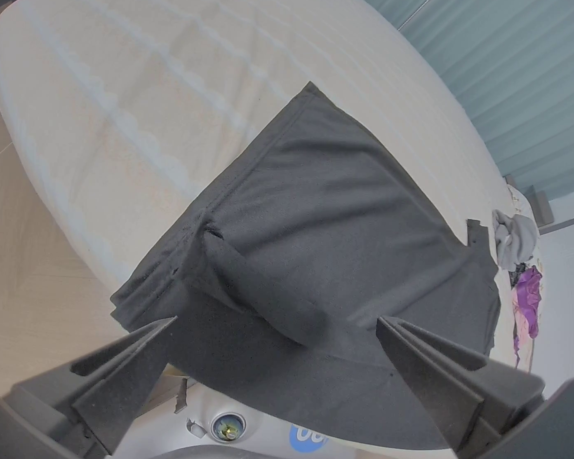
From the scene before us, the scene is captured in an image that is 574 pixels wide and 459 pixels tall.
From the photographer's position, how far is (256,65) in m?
0.205

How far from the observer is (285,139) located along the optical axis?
0.192 m

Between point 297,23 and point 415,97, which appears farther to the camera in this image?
point 415,97

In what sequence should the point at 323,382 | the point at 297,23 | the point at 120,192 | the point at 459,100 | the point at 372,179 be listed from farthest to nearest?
the point at 459,100 → the point at 297,23 → the point at 372,179 → the point at 323,382 → the point at 120,192

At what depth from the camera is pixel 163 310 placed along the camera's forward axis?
117 mm

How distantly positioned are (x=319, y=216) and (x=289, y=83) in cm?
16.7

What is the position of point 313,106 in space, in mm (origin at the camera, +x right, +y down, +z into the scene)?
(30, -139, 220)

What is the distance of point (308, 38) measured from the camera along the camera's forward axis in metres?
0.279

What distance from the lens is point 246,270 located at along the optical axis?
0.470 ft

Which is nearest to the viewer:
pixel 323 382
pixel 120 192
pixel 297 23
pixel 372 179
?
pixel 120 192

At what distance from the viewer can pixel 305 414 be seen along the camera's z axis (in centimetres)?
14.0

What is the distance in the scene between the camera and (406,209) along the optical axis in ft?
0.824

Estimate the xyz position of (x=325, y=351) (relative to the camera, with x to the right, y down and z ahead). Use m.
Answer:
(0.031, 0.098, 0.158)

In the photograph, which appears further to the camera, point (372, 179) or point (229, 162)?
point (372, 179)

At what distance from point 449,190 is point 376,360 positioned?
1.179 feet

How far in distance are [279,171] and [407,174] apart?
0.196 metres

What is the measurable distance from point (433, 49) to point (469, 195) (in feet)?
4.024

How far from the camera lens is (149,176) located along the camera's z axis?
133 millimetres

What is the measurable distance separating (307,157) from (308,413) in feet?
0.734

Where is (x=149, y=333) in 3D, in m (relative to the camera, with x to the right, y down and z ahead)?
(-0.056, 0.043, 0.073)

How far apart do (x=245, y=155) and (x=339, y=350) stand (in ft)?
0.588

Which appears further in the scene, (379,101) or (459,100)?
(459,100)

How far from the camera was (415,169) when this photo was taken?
30.8 centimetres
